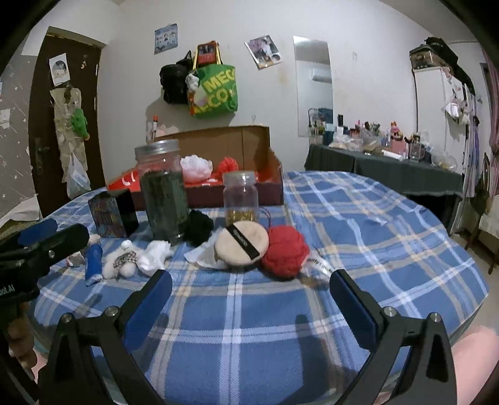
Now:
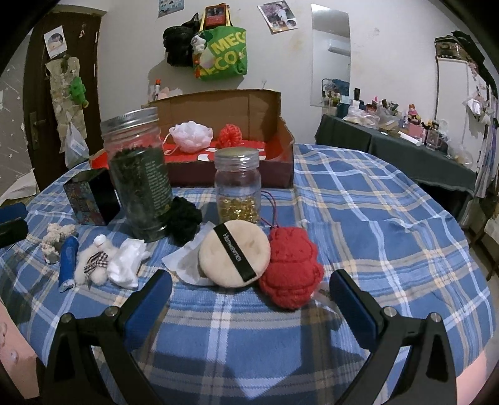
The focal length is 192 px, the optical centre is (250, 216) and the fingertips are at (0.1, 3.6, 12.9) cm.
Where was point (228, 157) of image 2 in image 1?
[233, 176]
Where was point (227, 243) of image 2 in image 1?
[236, 236]
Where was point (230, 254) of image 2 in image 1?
[239, 242]
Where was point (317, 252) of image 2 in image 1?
[304, 238]
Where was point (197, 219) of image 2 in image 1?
[210, 226]
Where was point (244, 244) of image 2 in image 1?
[249, 234]
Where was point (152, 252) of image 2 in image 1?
[174, 252]
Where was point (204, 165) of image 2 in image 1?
[210, 189]
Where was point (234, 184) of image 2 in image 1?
[237, 199]
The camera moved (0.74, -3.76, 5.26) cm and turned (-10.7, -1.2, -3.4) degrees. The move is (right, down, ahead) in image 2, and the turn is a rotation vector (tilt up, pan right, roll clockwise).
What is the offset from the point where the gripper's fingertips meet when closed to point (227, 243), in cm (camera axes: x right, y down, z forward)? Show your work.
Same point in image 1: (236, 236)
Lens distortion: small
With the camera's turn undone = (236, 236) rotated by (10.7, 1.2, 3.4) degrees = (240, 199)
Shift in y = 199 - 243 = -44 px
Pixels from centre = 199 - 216 = -17 px
Depth = (focal length * move down - pixels from centre * move ahead) / shift = (192 * (-3.76) - (-17) * 5.26) / (-44) = (-721.92 - (-89.42)) / (-44) = -632.5 / (-44) = 14.4 cm
Right of the camera = (x - centre x) * depth / focal length = (227 - 250) * 14.4 / 192 = -1.7 cm
Down from the camera = (y - centre y) * depth / focal length = (243 - 216) * 14.4 / 192 = 2.0 cm
Offset = (right, down, depth) - fingertips = (-1.7, 2.0, 14.4) - (0.1, 3.6, 12.9) = (-1.8, -1.6, 1.5) cm
Between the fingers? no
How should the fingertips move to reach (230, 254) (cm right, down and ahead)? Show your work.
Same point in image 1: (239, 242)
Lens distortion: small
With the camera's turn undone = (239, 242) rotated by (10.7, 1.2, 3.4) degrees = (243, 205)
Shift in y = 205 - 254 = -49 px
Pixels from centre = 205 - 216 = -11 px
Depth = (focal length * move down - pixels from centre * move ahead) / shift = (192 * (-3.76) - (-11) * 5.26) / (-49) = (-721.92 - (-57.86)) / (-49) = -664.06 / (-49) = 13.6 cm
Right of the camera = (x - centre x) * depth / focal length = (230 - 250) * 13.6 / 192 = -1.4 cm
Down from the camera = (y - centre y) * depth / focal length = (254 - 216) * 13.6 / 192 = 2.7 cm
Offset = (right, down, depth) - fingertips = (-1.4, 2.7, 13.6) - (0.1, 3.6, 12.9) = (-1.5, -0.9, 0.7) cm
Between the fingers? maybe
